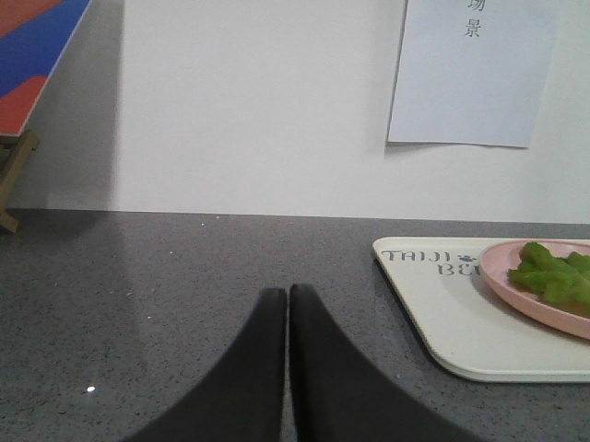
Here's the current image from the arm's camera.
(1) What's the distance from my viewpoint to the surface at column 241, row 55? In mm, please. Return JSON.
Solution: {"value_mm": 631}
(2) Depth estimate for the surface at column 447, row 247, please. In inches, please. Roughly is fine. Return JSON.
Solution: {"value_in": 22}
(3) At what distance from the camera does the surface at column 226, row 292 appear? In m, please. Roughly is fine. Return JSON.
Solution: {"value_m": 0.44}
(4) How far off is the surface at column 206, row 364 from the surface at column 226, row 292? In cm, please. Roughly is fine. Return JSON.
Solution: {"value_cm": 11}
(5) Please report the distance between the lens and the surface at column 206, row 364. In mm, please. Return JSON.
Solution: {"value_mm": 329}
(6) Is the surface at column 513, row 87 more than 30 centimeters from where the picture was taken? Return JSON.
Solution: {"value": true}
